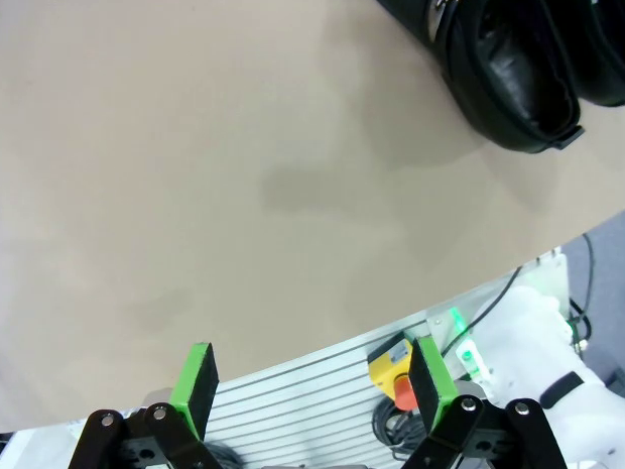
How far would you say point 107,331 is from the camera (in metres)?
0.359

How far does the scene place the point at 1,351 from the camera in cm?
38.3

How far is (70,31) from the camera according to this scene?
240 mm

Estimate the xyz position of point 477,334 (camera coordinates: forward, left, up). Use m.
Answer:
(0.482, -0.240, -0.144)

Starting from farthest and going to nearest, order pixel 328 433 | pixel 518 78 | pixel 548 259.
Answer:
pixel 328 433, pixel 548 259, pixel 518 78

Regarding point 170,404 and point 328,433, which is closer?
point 170,404

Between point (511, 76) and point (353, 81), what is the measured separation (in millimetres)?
123

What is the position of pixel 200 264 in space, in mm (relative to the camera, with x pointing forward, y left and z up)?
(328, 104, -28)

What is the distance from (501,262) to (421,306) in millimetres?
92

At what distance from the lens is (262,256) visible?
1.065ft

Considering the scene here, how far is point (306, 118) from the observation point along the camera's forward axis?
28.0 centimetres

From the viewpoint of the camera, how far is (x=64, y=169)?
0.289 meters

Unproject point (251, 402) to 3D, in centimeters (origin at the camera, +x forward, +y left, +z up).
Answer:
(58.2, 10.5, -29.1)

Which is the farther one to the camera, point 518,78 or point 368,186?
point 368,186

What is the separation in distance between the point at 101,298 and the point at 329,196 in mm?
262

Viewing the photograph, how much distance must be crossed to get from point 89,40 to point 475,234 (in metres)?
0.393

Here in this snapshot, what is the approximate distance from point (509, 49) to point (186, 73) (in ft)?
0.818

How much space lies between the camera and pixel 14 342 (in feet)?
1.227

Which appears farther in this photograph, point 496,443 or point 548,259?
point 548,259

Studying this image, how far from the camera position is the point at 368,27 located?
252 millimetres

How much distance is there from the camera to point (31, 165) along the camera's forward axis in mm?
286

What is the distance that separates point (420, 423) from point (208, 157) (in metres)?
0.562

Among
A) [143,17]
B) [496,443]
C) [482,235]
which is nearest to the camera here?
[496,443]
